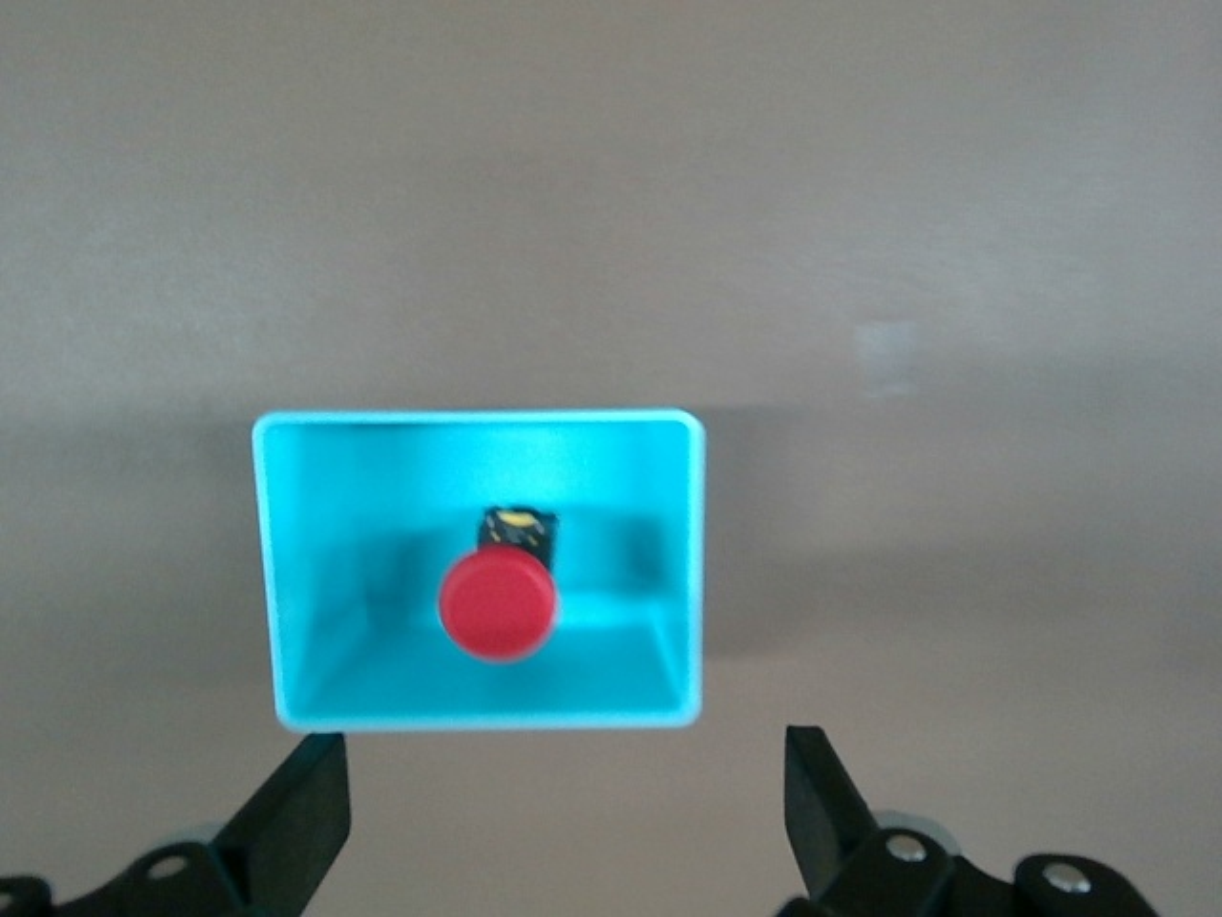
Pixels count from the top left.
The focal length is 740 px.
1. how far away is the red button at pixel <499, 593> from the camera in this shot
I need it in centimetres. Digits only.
23.4
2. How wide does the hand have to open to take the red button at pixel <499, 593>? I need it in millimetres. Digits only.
37
